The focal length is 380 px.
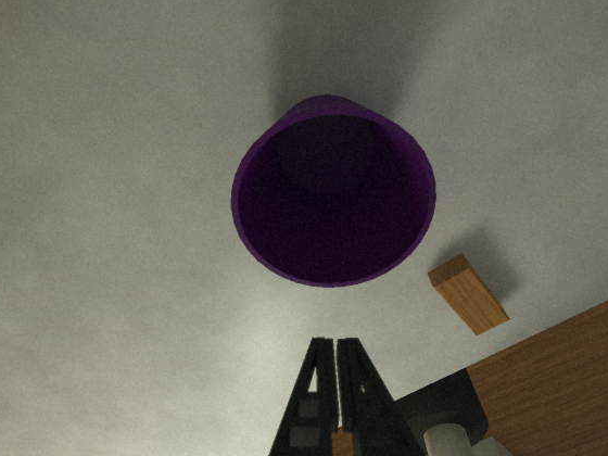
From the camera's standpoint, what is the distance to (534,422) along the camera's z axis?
1.563 metres

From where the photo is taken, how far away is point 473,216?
26.1 cm

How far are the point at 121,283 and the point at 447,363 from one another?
0.290 metres

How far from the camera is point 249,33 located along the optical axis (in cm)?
20.2

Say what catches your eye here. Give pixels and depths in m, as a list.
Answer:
- block [468, 294]: 0.277 m
- cup [332, 194]: 0.246 m

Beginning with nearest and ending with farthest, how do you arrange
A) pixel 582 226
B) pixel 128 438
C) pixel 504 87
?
pixel 504 87 → pixel 582 226 → pixel 128 438

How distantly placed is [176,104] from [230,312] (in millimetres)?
165

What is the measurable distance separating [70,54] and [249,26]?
0.318 ft

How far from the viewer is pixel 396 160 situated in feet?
0.643

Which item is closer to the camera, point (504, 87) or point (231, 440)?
point (504, 87)

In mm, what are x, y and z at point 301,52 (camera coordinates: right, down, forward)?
(-1, -94, 207)

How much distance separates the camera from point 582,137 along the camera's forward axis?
0.230m

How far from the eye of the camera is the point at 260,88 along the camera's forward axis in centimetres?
21.7

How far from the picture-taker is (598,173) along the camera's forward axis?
0.243 meters

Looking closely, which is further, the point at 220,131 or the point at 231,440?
the point at 231,440

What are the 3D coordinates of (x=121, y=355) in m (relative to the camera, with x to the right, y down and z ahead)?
(-0.162, 0.113, 0.339)

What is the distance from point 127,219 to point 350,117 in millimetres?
163

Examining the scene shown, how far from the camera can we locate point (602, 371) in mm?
1380
